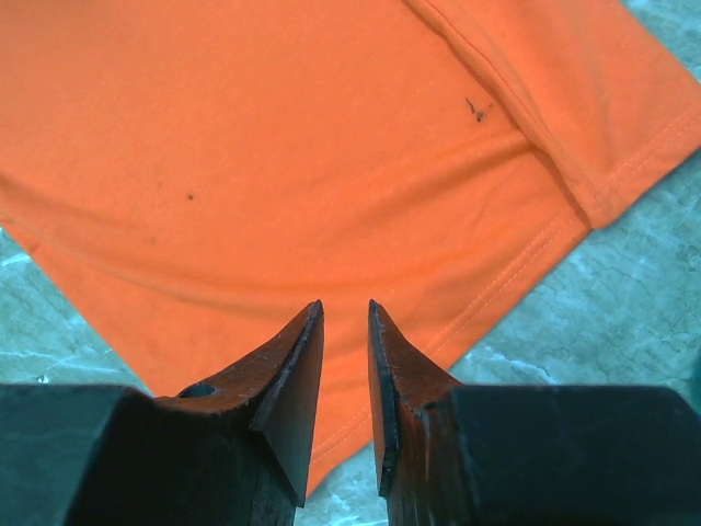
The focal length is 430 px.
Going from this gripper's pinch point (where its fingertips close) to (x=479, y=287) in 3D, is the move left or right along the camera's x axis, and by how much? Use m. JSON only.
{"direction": "right", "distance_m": 0.073}

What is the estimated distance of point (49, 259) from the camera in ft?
0.92

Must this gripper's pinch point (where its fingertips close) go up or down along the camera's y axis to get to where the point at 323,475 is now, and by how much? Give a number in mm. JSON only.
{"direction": "down", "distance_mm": 112}

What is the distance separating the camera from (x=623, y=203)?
0.735 feet

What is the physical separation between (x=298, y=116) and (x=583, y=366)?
0.22 meters

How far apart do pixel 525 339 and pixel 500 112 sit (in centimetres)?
13.0

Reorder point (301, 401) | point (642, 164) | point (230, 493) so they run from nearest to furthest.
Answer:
1. point (230, 493)
2. point (301, 401)
3. point (642, 164)

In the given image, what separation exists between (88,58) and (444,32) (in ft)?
0.73

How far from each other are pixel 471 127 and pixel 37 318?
0.998ft

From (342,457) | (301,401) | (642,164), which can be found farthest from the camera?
(342,457)

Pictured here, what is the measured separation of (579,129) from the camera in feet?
0.76

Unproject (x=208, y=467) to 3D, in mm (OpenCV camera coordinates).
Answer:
(-19, 26, 53)

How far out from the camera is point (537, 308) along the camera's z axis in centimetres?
24.5

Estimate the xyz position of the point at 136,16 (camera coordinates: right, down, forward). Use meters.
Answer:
(-0.139, -0.152, 0.266)

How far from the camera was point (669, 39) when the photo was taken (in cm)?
23.0

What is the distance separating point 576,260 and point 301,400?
19.0cm

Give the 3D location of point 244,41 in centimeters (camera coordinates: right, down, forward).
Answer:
(-6.9, -13.3, 25.8)

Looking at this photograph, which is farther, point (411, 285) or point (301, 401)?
point (411, 285)

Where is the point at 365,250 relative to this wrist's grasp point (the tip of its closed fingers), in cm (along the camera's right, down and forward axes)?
(0.9, -2.5, 10.5)

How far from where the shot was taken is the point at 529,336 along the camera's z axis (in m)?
0.25

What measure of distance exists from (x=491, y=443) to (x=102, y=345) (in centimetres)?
30.8

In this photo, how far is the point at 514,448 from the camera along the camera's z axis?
0.101 feet

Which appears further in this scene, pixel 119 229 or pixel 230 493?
pixel 119 229

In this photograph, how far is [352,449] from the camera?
0.26 metres

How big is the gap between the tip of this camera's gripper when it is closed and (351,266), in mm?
107

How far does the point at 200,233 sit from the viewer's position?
266 mm
